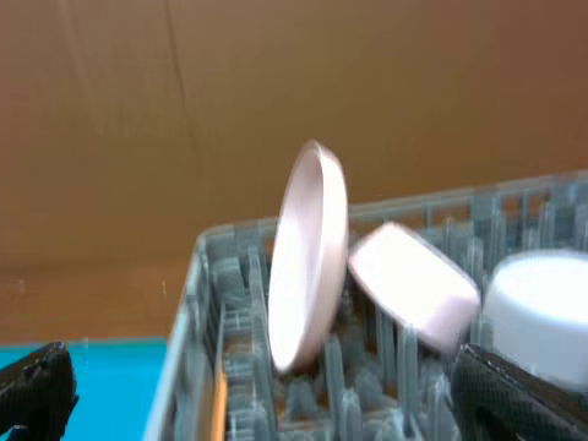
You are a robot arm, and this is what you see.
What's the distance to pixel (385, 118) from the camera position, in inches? Pixel (385, 118) sits 22.8 in from the camera.
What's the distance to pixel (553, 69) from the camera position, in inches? Pixel (553, 69) sits 22.2 in from the camera.
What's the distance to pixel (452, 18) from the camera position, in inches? Pixel (452, 18) sits 21.1 in from the camera.
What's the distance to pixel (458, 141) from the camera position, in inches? Pixel (458, 141) sits 23.4 in from the camera.
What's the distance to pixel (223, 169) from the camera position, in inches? Pixel (223, 169) sits 23.7 in from the camera.
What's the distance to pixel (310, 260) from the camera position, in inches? Pixel (310, 260) sits 15.2 in from the camera.
